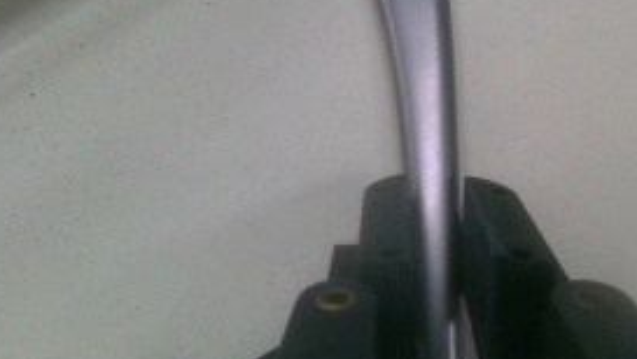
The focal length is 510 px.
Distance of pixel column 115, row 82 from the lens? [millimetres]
Close to 121 millimeters.

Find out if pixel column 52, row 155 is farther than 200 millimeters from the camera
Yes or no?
No.

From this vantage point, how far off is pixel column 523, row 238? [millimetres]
Around 75 millimeters.

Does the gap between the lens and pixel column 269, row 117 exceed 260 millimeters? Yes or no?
No.

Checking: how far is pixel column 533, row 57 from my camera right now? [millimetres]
120 millimeters.

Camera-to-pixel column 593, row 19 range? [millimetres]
That's 121 millimeters.

